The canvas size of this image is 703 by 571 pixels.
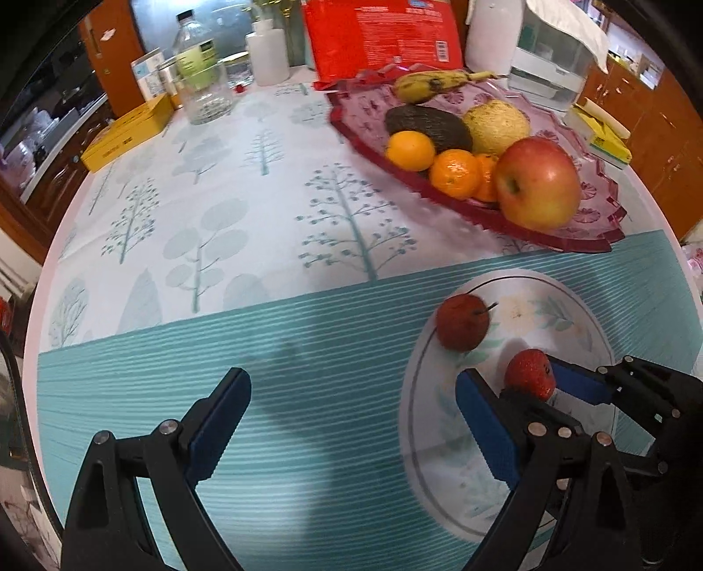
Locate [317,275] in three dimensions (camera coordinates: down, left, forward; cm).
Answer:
(-1.5, 2.2, 18.0)

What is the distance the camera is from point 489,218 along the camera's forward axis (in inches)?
4.45

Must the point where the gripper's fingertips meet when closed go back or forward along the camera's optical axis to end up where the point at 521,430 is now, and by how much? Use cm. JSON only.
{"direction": "back", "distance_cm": 6.6}

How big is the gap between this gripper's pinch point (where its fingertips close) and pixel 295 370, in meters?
0.040

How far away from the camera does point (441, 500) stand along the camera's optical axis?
11.9 centimetres

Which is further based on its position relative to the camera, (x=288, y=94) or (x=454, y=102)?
(x=288, y=94)

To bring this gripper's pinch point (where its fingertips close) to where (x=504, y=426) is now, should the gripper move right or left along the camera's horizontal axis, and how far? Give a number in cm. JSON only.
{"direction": "right", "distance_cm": 4.9}

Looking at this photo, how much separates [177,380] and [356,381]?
0.121 meters

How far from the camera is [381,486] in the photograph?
12.5cm

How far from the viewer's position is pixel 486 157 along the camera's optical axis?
0.179m

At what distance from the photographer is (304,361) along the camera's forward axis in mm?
156

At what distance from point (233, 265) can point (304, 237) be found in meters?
0.057

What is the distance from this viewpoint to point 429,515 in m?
0.115

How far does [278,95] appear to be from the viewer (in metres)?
0.312

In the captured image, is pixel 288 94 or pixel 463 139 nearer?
pixel 463 139

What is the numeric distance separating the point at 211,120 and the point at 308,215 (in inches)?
10.59

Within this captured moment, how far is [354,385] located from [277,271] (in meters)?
0.093

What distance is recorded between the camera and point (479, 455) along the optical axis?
12.9 cm

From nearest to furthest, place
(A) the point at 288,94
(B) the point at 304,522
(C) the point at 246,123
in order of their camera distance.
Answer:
(B) the point at 304,522, (C) the point at 246,123, (A) the point at 288,94

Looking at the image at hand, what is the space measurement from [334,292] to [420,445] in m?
0.109

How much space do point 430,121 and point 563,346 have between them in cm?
20.0

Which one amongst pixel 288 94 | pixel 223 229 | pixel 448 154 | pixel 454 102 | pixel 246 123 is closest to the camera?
pixel 448 154

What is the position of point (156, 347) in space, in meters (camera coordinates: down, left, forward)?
(0.036, 0.142, 0.159)

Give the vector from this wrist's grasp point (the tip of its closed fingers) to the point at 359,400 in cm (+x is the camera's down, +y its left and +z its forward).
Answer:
(2.4, -0.6, 1.6)

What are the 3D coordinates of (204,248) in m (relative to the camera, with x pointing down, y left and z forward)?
(-0.040, 0.117, 0.193)

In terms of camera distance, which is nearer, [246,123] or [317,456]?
[317,456]

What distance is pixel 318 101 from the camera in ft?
0.960
